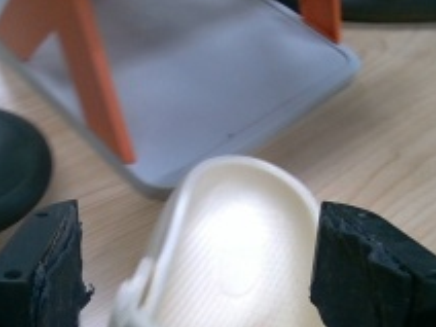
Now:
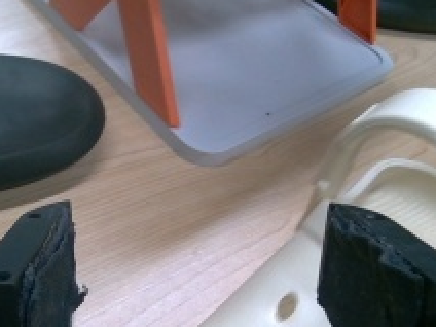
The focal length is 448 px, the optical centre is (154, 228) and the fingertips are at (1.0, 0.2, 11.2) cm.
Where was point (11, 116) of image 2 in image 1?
out of view
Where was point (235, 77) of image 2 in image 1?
[196, 95]
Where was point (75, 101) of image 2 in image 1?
[17, 150]
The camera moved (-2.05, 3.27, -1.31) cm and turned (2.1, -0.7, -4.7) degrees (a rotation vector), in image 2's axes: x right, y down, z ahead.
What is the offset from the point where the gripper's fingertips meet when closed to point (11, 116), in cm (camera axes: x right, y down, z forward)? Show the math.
Same point in image 1: out of view, so can't triangulate
Depth ≈ 23.3 cm
Right of the camera = (x − centre x) × depth ÷ focal length = (11 − 154) × 23.3 ÷ 448 = -7.4 cm
Down from the camera = (y − centre y) × depth ÷ focal length = (116 − 228) × 23.3 ÷ 448 = -5.8 cm
Offset = (right, down, depth) − fingertips = (-7.4, -5.8, 23.3) − (1.0, 0.2, 11.2) = (-8.4, -6.0, 12.1) cm
Is that point where the fingertips would close? no
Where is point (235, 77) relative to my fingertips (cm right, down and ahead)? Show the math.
Same point in image 1: (196, 95)
Lens distortion: small
Without the rotation = (196, 95) rotated by (-2.1, 0.7, 4.7) degrees = (211, 117)
Shift in y = 117 − 77 = 40 px
Pixels from centre = 117 − 228 = -111 px
Depth = (focal length × move down − pixels from centre × move ahead) ÷ shift = (448 × 3.27 − (-111) × (-1.31)) ÷ 40 = (1464.96 − 145.41) ÷ 40 = 1319.55 ÷ 40 = 33.0 cm
Right of the camera = (x − centre x) × depth ÷ focal length = (235 − 154) × 33.0 ÷ 448 = 6.0 cm
Down from the camera = (y − centre y) × depth ÷ focal length = (77 − 228) × 33.0 ÷ 448 = -11.1 cm
Offset = (right, down, depth) − fingertips = (6.0, -11.1, 33.0) − (1.0, 0.2, 11.2) = (5.0, -11.3, 21.8) cm
Is that point where the fingertips would close? no
